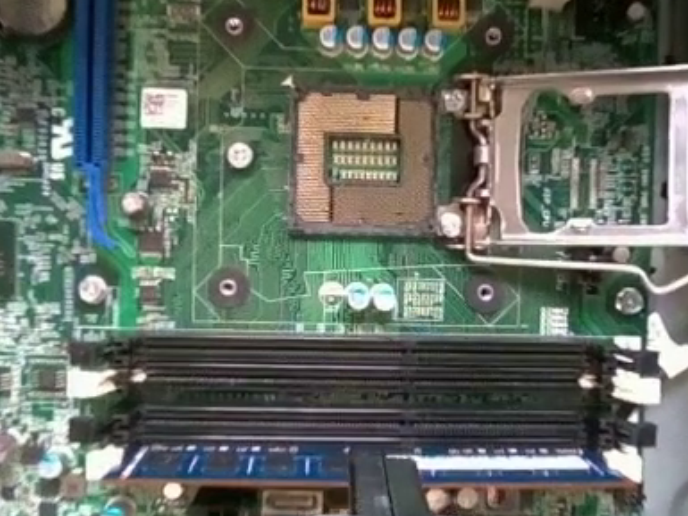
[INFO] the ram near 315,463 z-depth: 19.3 cm
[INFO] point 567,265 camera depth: 19.7 cm
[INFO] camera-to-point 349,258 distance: 20.7 cm
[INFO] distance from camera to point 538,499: 21.2 cm
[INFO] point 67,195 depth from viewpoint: 20.2 cm
